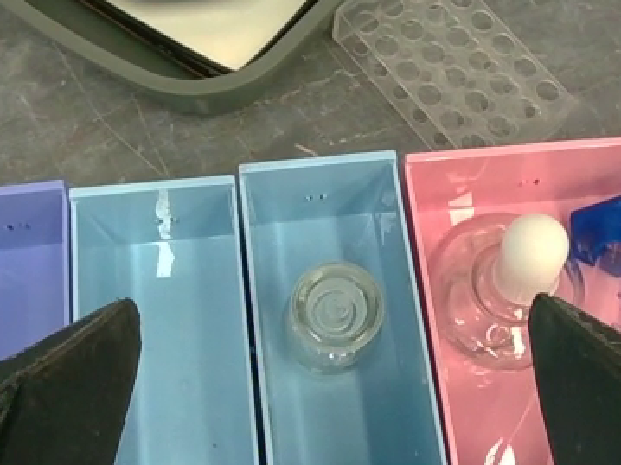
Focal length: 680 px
the blue bin at (357, 460)/the white stopper closer to camera	white stopper
the small blue cap at (614, 220) depth estimate (cm)	34.9
the white stopper est. width (cm)	2.5
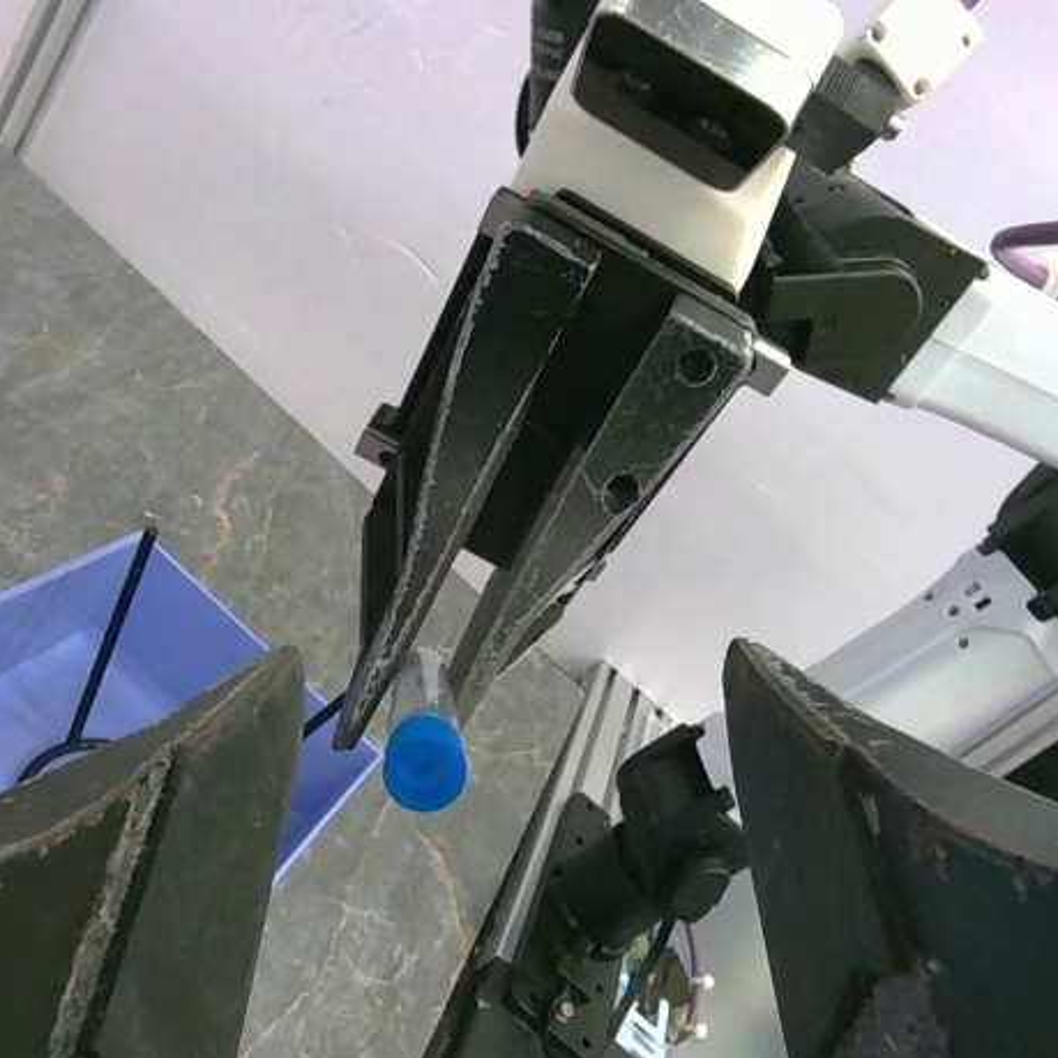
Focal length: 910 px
the blue cap depth estimate (cm)	13.7
the blue cap est. width (cm)	1.2
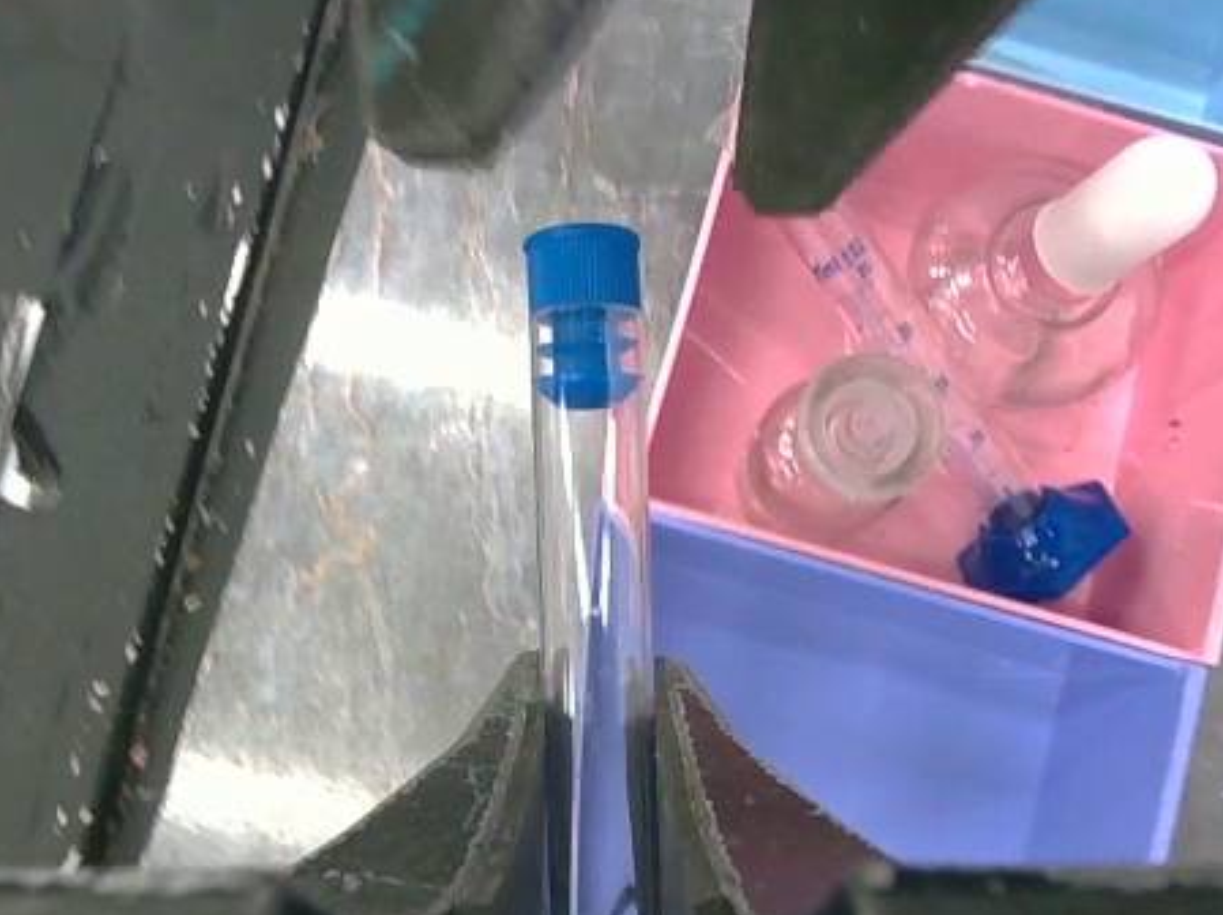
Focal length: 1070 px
the pink bin depth estimate (cm)	33.3
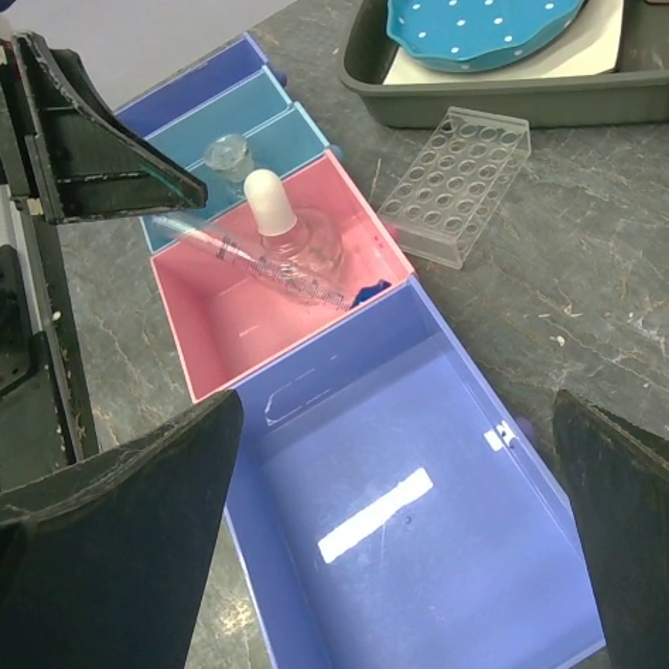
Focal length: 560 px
the white stopper at (262, 187) depth estimate (cm)	37.8
